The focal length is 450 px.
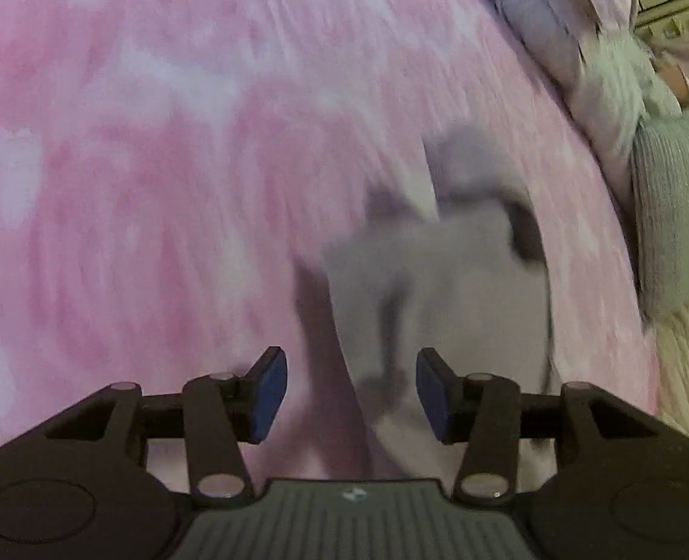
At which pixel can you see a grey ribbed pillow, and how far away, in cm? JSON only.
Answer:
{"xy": [686, 209], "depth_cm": 64.7}

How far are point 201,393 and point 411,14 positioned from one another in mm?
357

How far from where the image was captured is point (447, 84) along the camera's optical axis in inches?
13.79

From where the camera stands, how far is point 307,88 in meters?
0.236

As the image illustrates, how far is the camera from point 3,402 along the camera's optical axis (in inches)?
4.33

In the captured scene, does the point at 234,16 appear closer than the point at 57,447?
No

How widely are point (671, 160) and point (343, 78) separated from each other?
0.690m

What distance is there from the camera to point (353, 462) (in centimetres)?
20.6

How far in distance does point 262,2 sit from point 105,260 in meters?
0.174

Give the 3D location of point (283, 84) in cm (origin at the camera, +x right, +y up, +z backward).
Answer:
(-3.3, 10.3, -22.3)

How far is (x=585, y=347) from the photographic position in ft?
1.577

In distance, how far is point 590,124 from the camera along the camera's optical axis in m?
0.605

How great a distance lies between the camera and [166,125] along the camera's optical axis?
0.559ft

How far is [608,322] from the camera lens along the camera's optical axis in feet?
1.866

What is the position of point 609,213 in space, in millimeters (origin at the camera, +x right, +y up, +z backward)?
(458, 109, -679)

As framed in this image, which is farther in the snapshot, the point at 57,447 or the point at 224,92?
the point at 224,92

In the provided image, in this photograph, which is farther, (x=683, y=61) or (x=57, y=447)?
(x=683, y=61)

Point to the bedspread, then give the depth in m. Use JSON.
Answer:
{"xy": [125, 105], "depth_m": 0.158}

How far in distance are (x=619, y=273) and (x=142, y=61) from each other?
0.758 metres
